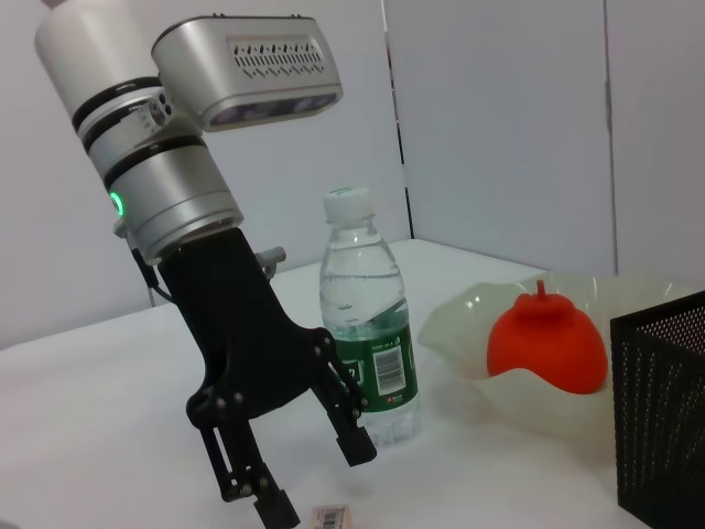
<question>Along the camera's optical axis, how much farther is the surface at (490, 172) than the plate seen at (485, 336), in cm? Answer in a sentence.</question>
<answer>From the viewpoint, the surface at (490, 172) is farther than the plate seen at (485, 336) by approximately 27.8 centimeters.</answer>
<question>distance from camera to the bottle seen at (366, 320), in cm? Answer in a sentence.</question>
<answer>The depth of the bottle seen at (366, 320) is 43.8 centimeters.</answer>
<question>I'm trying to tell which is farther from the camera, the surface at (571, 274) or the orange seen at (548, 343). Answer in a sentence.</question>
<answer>Of the surface at (571, 274) and the orange seen at (548, 343), the more remote from the camera is the surface at (571, 274).</answer>
